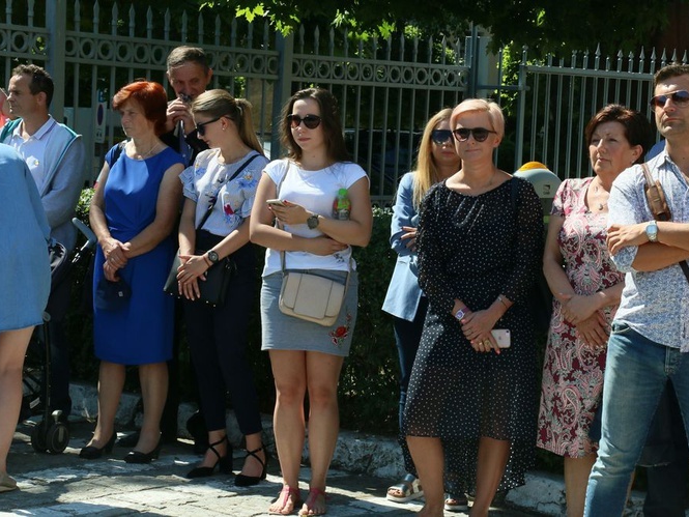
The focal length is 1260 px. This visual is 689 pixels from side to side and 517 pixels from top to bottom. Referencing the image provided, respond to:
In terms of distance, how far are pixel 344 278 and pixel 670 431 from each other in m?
1.80

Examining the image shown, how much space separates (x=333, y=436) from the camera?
237 inches

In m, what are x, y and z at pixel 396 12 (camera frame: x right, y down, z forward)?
(0.39, -1.86, 9.52)

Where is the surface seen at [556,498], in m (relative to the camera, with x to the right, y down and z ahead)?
(1.00, 1.13, 5.92)

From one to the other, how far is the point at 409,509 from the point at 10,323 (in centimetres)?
210

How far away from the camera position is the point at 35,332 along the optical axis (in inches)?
286

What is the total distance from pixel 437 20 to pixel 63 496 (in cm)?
545

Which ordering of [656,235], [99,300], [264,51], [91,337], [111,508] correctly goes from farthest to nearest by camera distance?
[264,51], [91,337], [99,300], [111,508], [656,235]

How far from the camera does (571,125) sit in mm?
12130

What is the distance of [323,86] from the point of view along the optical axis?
35.4ft

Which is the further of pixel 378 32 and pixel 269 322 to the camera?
pixel 378 32

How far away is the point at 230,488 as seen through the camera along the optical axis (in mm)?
6349

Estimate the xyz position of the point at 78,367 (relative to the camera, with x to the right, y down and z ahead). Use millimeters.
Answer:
(-1770, 723, 8383)

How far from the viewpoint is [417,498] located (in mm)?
6232

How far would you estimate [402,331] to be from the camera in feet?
20.0

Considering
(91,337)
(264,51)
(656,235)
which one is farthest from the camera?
(264,51)

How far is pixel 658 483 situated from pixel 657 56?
33.1 ft

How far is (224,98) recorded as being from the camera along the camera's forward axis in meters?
6.49

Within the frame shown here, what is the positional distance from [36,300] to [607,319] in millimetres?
2730

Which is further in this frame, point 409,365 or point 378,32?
point 378,32

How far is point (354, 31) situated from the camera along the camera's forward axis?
434 inches

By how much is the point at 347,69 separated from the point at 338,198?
4961mm
